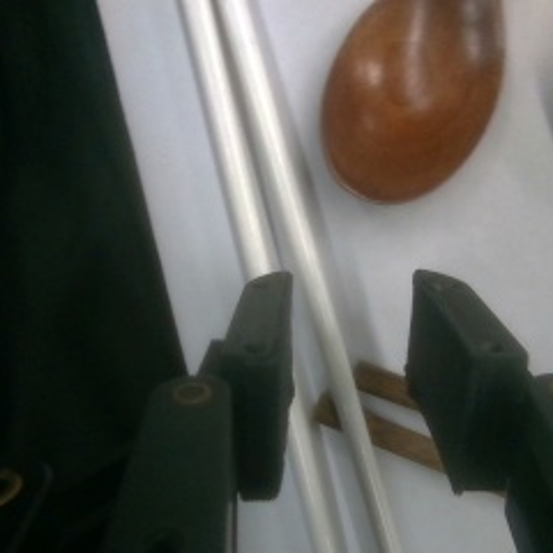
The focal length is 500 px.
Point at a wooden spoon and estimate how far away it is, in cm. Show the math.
Position in the image: (415, 74)
Endpoints: (323, 101), (494, 101)
Apparent size = 494 - 323 = 171 px
Physical size ≈ 4.2 cm
Depth = focal length * physical size / apparent size = 500 * 4.2 / 171 = 12.3 cm
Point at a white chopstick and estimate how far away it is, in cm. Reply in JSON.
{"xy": [238, 178], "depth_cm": 13.1}
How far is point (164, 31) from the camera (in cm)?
13.3
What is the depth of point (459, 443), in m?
0.074
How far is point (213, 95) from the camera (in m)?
0.132
